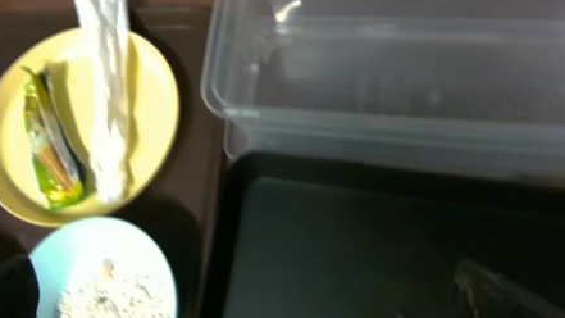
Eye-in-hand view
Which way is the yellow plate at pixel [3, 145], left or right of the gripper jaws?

left

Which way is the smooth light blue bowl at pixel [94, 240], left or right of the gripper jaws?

left

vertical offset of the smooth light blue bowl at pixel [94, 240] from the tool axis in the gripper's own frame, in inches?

down 4.9

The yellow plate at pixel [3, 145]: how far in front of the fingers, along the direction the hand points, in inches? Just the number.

10.5

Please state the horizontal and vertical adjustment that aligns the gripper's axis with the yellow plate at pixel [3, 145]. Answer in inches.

left 8.5 / down 3.5

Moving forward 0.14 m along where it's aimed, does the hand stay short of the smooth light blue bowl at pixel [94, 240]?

yes

